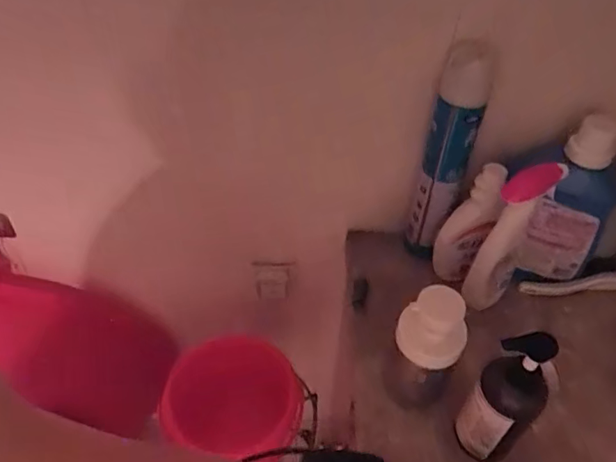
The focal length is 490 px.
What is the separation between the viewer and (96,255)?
38.67 inches

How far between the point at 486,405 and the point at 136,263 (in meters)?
0.717

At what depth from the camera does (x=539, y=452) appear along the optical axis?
599mm

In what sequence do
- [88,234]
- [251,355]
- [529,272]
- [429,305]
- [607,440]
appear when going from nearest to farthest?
[429,305] < [607,440] < [529,272] < [251,355] < [88,234]

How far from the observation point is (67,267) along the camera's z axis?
3.247ft

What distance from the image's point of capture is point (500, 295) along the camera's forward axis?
0.765m

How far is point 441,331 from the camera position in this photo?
542 millimetres

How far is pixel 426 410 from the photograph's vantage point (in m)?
0.631

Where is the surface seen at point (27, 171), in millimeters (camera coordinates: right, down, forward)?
(-482, -102, 879)

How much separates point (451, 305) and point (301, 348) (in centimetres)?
55.9

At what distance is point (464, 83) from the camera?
2.057ft

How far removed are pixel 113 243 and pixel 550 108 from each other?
800mm

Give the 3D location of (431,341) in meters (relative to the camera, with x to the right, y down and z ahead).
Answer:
(0.139, 0.125, 0.549)

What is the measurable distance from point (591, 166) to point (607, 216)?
11.4 cm

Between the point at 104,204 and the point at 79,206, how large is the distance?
51 millimetres

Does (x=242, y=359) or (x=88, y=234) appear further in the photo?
(x=88, y=234)

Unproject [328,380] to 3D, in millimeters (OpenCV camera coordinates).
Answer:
(46, 327, 1074)

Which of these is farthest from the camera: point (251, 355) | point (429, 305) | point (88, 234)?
point (88, 234)

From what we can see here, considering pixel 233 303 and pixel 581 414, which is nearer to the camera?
pixel 581 414

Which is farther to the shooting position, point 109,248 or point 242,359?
point 109,248

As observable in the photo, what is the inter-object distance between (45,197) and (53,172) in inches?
2.43

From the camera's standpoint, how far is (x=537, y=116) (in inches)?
28.15

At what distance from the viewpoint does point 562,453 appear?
60.0cm
